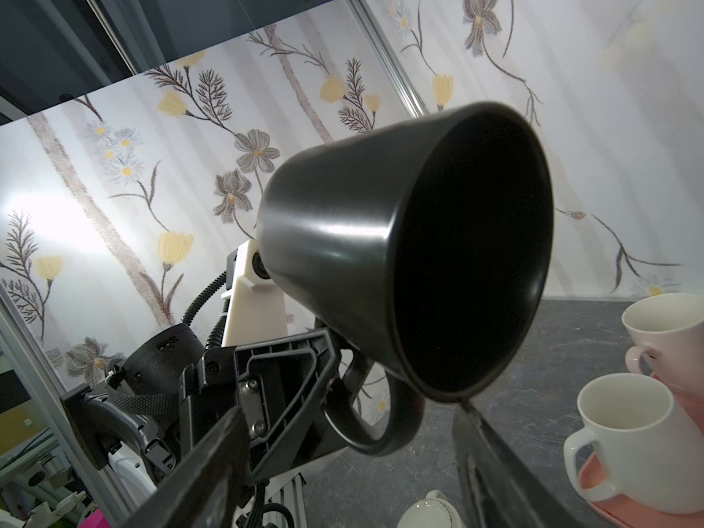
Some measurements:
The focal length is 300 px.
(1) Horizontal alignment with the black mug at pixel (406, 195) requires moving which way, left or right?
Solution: right
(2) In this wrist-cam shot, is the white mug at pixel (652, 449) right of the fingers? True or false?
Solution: true
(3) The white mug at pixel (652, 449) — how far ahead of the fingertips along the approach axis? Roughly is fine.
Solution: 11cm
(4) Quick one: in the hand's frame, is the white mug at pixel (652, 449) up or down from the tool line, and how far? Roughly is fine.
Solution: down by 19cm
